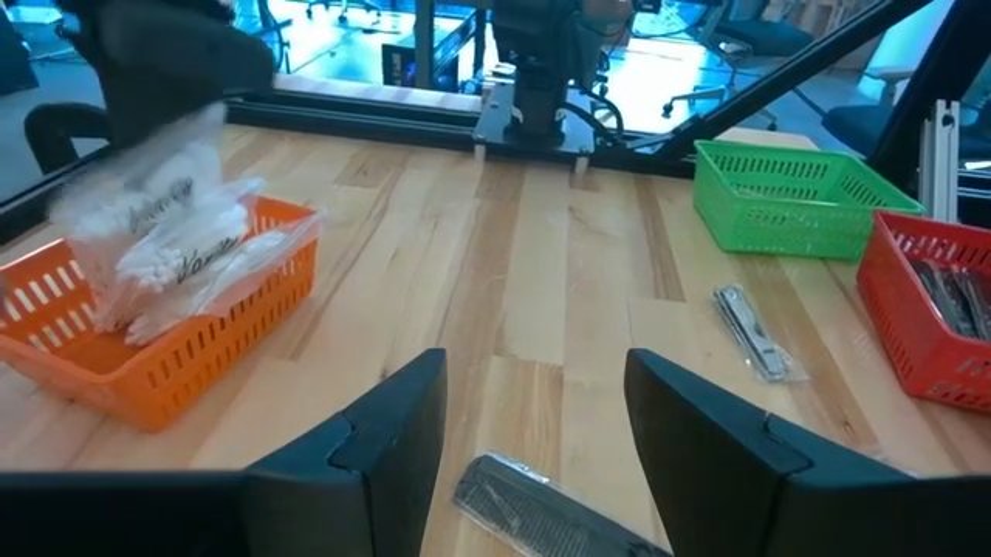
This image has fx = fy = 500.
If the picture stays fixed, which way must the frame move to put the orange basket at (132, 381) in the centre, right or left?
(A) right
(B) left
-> B
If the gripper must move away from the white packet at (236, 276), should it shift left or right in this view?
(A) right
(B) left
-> A
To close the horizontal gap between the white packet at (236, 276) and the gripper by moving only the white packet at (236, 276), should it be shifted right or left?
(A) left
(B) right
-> B
